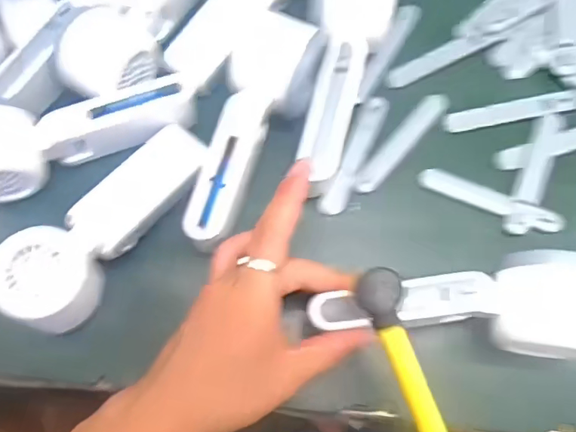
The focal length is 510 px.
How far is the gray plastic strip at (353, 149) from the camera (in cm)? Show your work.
Endpoints: (380, 96), (328, 215)
Real size ≈ 9.3 cm
Apparent size = √((380 - 328)² + (215 - 96)²) = 130 px
Distance = focal length · real size / apparent size = 510 · 9.3 / 130 = 36.5 cm
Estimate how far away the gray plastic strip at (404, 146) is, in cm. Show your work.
Endpoints: (443, 95), (357, 192)
Real size ≈ 9.4 cm
Apparent size = √((443 - 357)² + (192 - 95)²) = 130 px
Distance = focal length · real size / apparent size = 510 · 9.4 / 130 = 36.9 cm
